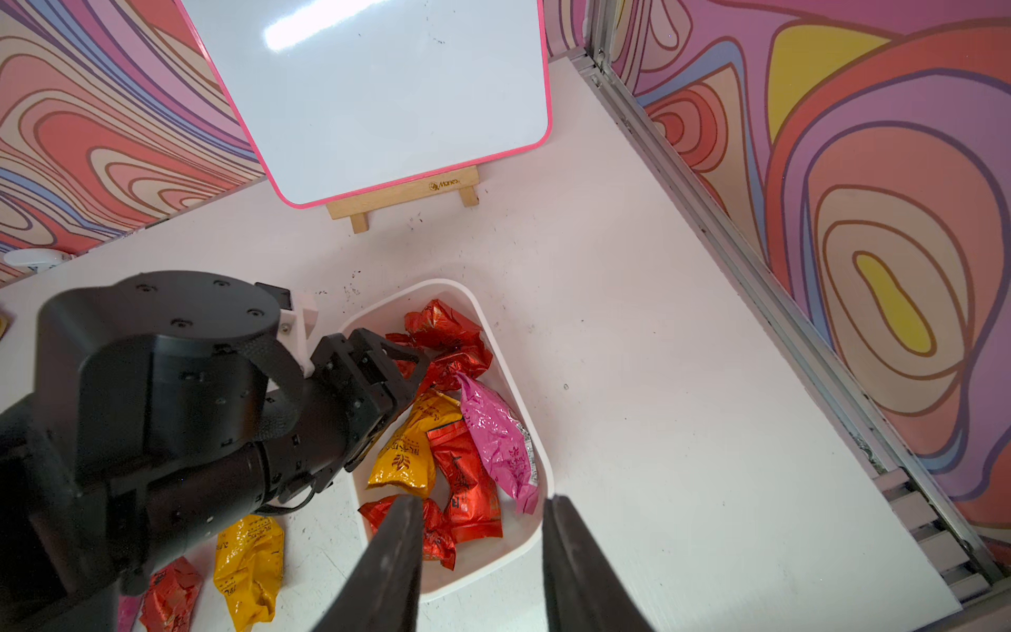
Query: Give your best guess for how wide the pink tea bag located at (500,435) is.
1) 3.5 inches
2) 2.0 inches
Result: 2)
